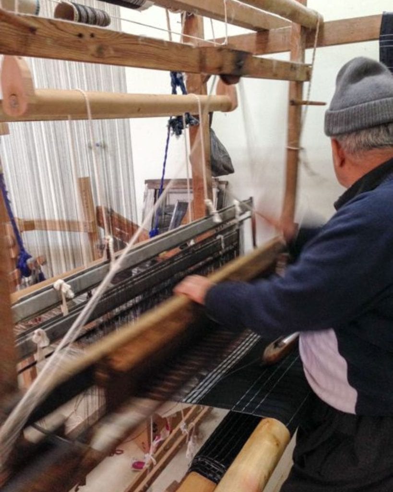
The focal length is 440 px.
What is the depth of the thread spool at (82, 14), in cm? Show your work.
Edge pixels: (54, 8), (110, 19)
True span ~ 13.3 cm
Apparent span = sqrt((110 - 54)**2 + (19 - 8)**2) = 57 px
Distance from the camera = focal length * true span / apparent span = 440 * 13.3 / 57 = 102.7 cm
